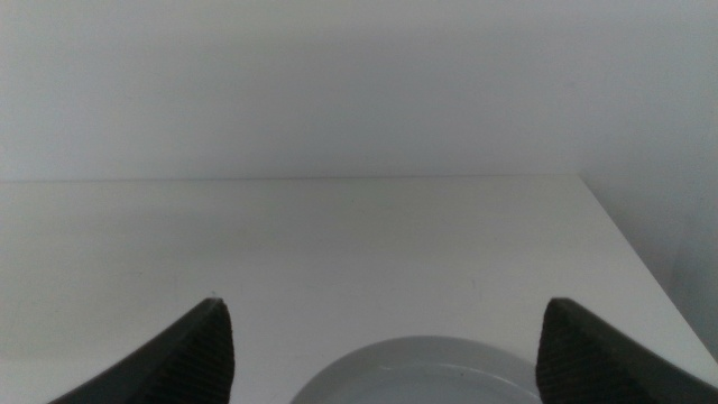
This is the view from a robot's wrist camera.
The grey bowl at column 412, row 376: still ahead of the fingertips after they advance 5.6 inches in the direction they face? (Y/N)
Y.

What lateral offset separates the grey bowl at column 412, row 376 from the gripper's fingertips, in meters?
0.030 meters right.

